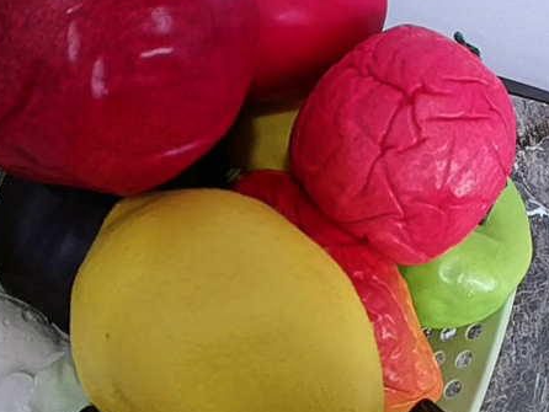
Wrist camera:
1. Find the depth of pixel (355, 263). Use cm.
12.3
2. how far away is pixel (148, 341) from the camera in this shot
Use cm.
6.9
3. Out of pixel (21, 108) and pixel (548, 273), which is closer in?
pixel (21, 108)
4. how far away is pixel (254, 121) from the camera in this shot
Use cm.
14.3
